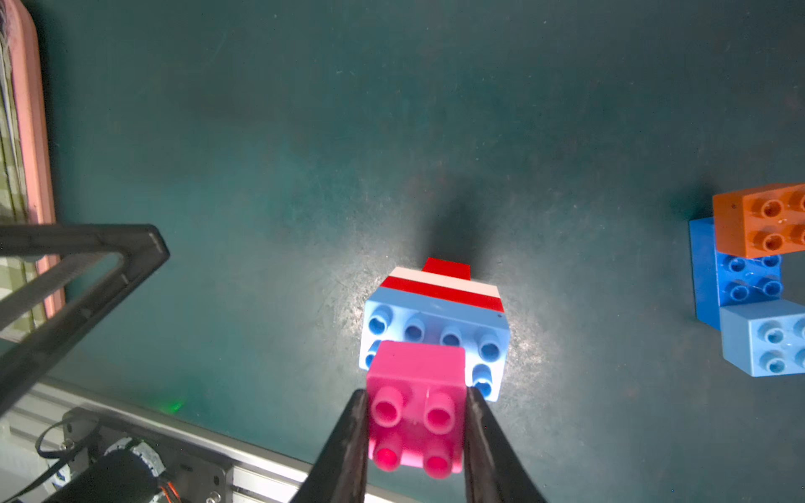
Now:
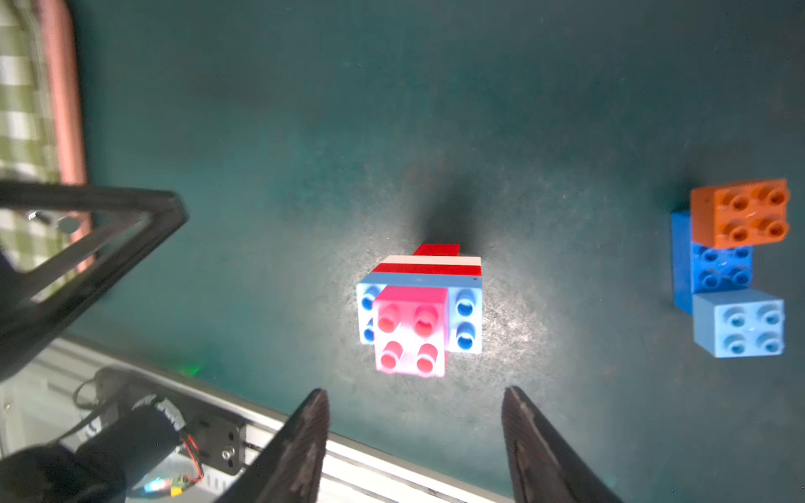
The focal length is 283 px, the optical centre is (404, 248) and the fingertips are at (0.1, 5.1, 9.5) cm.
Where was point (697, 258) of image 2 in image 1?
[722, 268]
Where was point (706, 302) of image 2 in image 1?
[737, 316]
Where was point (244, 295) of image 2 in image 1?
[230, 323]
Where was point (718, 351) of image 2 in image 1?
[755, 369]
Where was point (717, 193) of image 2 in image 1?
[745, 199]
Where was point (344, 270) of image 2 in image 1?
[340, 292]
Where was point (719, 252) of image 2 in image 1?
[746, 261]
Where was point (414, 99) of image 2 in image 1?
[411, 109]
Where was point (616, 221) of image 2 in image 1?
[631, 231]
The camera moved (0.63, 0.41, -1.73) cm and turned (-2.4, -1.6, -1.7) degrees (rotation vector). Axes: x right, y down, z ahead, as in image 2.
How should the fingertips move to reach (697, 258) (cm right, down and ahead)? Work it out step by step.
Same point in image 1: (722, 268)
Lens distortion: small
With the camera's turn undone = (722, 268) rotated by (2.4, 1.6, 1.7) degrees = (739, 266)
Shift in x = 739 - 697 = 42 px
Pixels from centre = 739 - 404 = 335 px
Depth = (focal length * move right - pixels from centre * move ahead) / shift = (283 * 0.63 - 335 * (-1.73)) / 42 = (178.29 - (-579.55)) / 42 = 757.84 / 42 = 18.0 cm
Right of the camera = (x - centre x) * depth / focal length = (697 - 404) * 18.0 / 283 = 18.6 cm
Down from the camera = (y - centre y) * depth / focal length = (258 - 248) * 18.0 / 283 = 0.6 cm
From the fingertips = (right, down, depth) - fingertips = (18.6, 0.6, 18.0) - (0.1, 5.1, 9.5) = (18.5, -4.5, 8.5) cm
Between the fingers? no
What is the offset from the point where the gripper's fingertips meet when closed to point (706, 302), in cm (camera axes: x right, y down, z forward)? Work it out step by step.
Same point in image 1: (737, 316)
Lens distortion: small
With the camera's turn undone = (737, 316) rotated by (2.4, 1.6, 1.7) degrees = (751, 316)
Shift in x = 751 - 706 = 45 px
Pixels from centre = 751 - 404 = 347 px
Depth = (focal length * move right - pixels from centre * move ahead) / shift = (283 * 0.63 - 347 * (-1.73)) / 45 = (178.29 - (-600.31)) / 45 = 778.6 / 45 = 17.3 cm
Right of the camera: about 18.6 cm
Down from the camera: about 3.1 cm
From the fingertips = (right, down, depth) - fingertips = (18.6, 3.1, 17.3) - (0.1, 5.1, 9.5) = (18.5, -2.0, 7.8) cm
Between the fingers? no
